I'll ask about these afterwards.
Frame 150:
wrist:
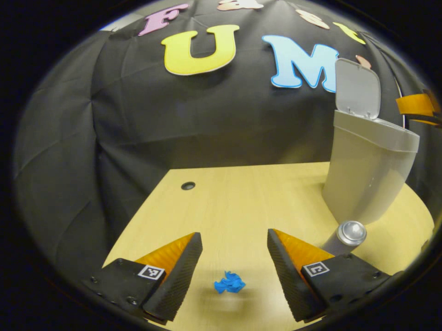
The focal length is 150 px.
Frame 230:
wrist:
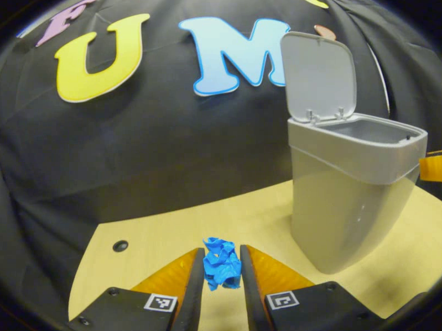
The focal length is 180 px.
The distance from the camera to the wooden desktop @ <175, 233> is forty-three centimetres.
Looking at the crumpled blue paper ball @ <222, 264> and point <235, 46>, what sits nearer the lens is the crumpled blue paper ball @ <222, 264>.
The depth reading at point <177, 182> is fifty-two centimetres.
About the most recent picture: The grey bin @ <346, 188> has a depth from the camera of eighteen centimetres.
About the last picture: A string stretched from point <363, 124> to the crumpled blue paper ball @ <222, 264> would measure thirty-nine centimetres.
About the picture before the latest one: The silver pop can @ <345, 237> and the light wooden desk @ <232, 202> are thirty-three centimetres apart.
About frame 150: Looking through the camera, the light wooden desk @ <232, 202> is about forty-three centimetres away.
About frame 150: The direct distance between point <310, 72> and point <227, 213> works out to sixty-seven centimetres.
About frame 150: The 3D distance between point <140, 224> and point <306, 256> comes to forty-five centimetres.
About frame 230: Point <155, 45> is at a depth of thirty-seven centimetres.
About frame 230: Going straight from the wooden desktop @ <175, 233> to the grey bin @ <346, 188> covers forty-two centimetres.
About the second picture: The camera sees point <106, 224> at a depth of fifty centimetres.
